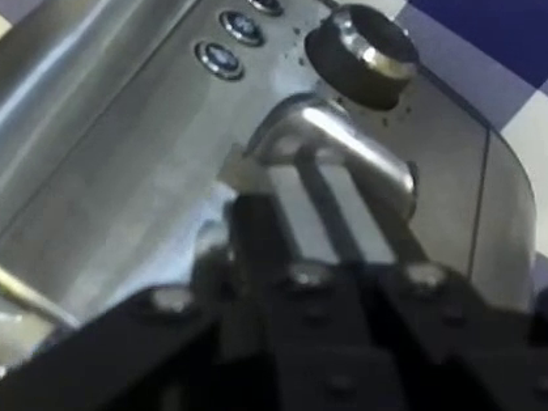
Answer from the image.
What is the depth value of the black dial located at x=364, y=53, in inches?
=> 9.0 inches
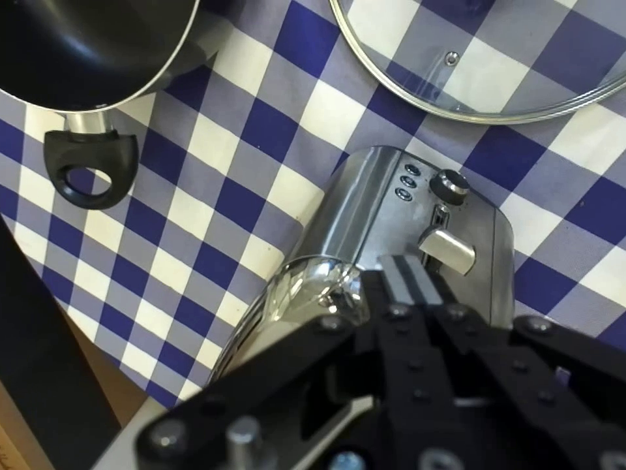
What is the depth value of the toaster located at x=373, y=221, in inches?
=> 11.5 inches
